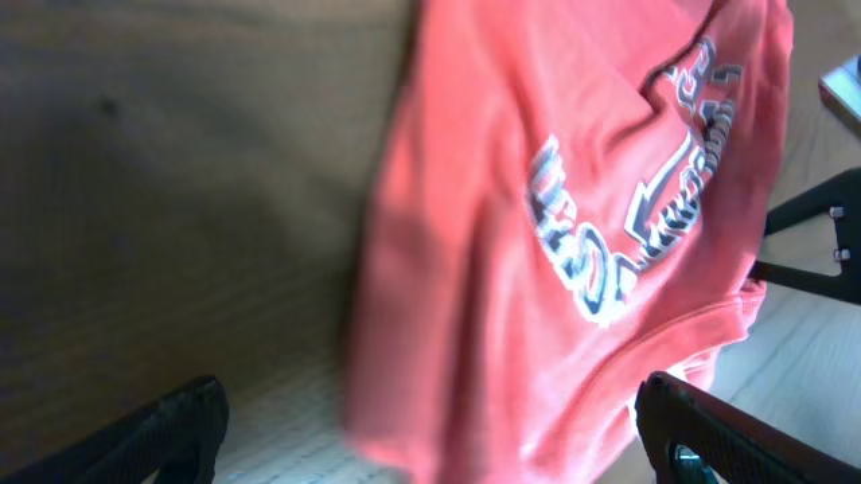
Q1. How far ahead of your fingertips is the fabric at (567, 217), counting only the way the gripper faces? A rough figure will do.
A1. 13 centimetres

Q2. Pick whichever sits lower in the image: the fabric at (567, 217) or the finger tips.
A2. The finger tips

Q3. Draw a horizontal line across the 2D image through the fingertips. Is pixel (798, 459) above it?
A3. No

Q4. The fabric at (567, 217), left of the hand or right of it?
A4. Right

